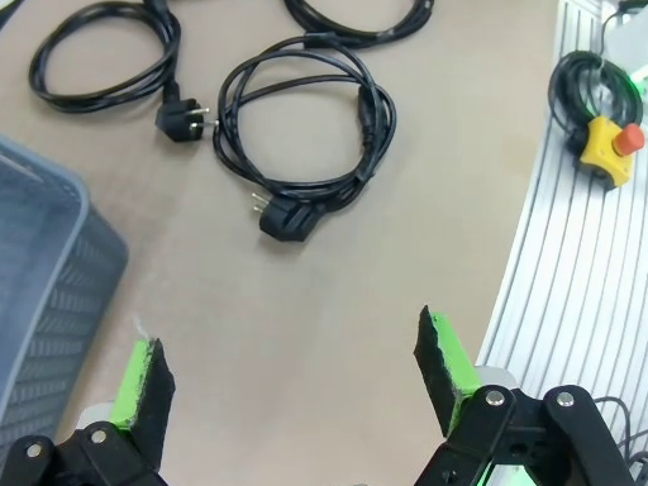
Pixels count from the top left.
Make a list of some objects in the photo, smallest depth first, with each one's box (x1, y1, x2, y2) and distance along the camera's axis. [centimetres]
coiled black power cable: [213, 37, 396, 240]; 36.0 cm
coiled black power cable: [548, 51, 643, 134]; 60.4 cm

